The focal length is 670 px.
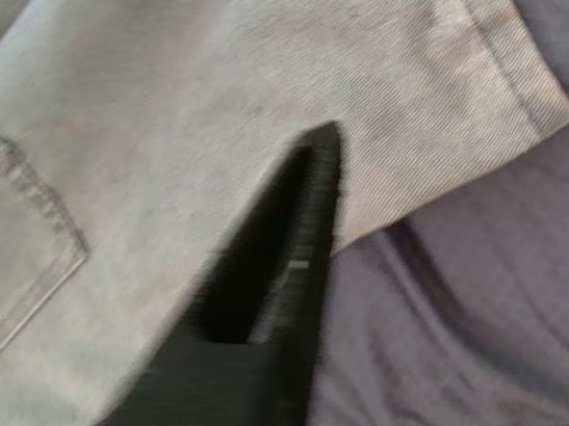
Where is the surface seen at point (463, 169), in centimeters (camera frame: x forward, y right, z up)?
(25.3, 6.9, 1.7)

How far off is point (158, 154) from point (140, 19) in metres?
0.07

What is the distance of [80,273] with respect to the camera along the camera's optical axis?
40.8 cm

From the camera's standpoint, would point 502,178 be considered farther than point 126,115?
No

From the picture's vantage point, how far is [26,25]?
1.192 ft

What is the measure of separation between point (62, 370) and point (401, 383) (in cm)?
20.8

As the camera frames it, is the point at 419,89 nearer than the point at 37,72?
Yes

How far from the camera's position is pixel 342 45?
0.27 meters

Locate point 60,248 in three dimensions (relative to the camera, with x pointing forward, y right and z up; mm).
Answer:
(409, -120, -19)

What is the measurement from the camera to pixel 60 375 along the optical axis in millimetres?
430

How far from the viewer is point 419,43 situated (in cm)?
25.2

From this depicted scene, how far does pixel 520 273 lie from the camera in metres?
0.27

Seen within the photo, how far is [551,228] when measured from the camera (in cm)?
25.8

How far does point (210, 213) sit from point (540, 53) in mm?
175

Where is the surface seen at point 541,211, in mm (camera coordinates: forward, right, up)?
(258, 104, 0)

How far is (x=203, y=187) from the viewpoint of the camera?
338mm

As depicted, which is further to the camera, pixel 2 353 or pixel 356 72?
pixel 2 353

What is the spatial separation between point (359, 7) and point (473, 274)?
12.1 centimetres

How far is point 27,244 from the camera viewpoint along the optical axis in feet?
1.37

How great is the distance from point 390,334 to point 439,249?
0.171ft

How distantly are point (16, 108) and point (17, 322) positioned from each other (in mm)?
136
